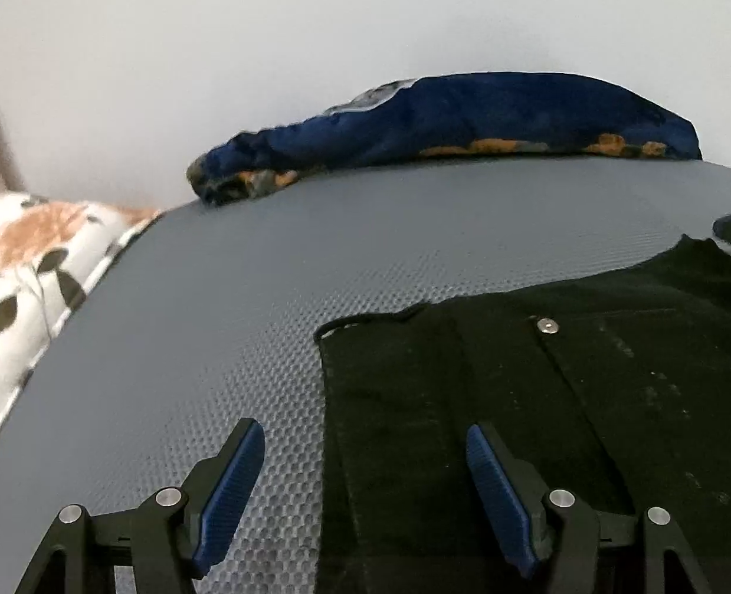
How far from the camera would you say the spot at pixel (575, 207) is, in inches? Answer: 12.2in
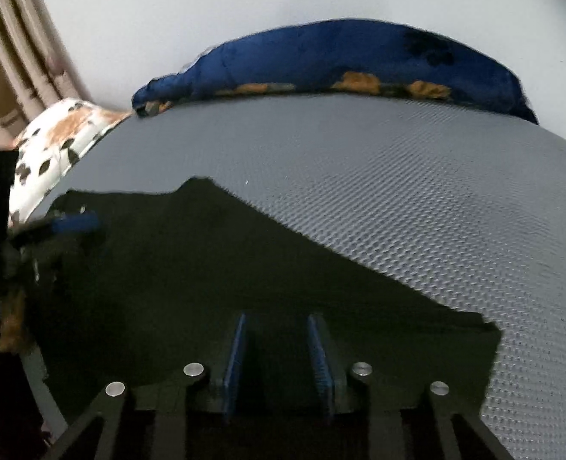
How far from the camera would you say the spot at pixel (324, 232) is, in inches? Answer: 6.5in
